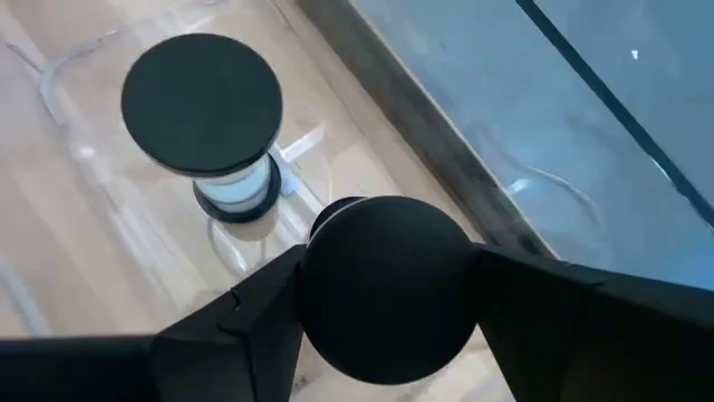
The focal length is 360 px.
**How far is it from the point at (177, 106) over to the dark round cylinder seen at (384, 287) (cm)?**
~7.9 centimeters

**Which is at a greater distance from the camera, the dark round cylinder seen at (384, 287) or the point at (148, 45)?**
The point at (148, 45)

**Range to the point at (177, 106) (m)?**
~0.107 meters

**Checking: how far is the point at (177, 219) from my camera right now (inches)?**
~7.7 inches

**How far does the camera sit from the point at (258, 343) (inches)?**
~2.5 inches

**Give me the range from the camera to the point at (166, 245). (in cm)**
~19.3 centimeters

